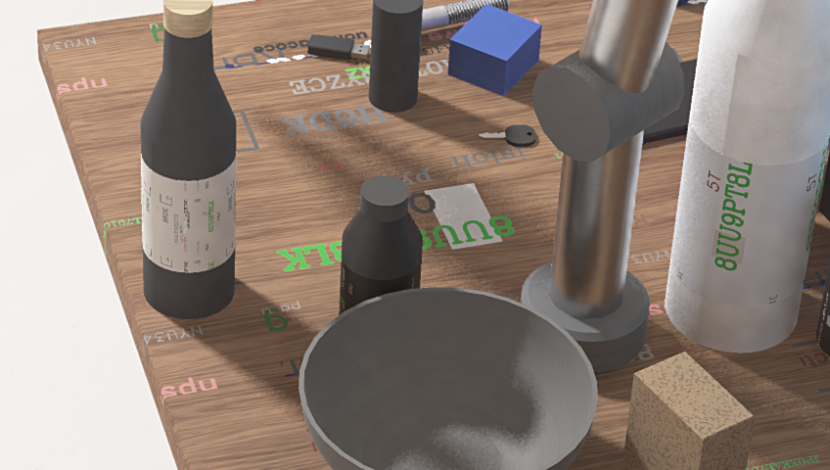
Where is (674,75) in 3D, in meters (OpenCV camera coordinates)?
(0.157, -0.096, 1.742)

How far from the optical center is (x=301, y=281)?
1904mm

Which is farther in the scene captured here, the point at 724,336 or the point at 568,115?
the point at 724,336

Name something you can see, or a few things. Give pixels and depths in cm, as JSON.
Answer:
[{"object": "block", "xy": [494, 49], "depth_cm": 206.2}, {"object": "cylinder", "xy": [394, 54], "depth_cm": 201.8}]

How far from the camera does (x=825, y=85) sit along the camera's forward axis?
1747 millimetres

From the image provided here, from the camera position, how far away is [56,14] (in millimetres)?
3506

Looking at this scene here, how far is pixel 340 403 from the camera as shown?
1.78 metres

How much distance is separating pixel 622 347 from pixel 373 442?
6.96 inches

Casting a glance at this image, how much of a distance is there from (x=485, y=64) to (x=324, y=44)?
0.400 ft

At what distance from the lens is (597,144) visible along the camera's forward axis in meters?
1.73

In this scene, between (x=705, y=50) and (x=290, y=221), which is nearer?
(x=705, y=50)

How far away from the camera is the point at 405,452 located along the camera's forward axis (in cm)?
177.7

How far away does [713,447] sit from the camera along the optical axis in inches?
66.14

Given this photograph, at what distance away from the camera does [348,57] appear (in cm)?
209.3

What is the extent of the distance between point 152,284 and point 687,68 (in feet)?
1.51

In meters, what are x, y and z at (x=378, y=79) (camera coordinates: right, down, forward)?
(-0.026, -0.110, 2.038)

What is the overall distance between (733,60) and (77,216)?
1585 mm
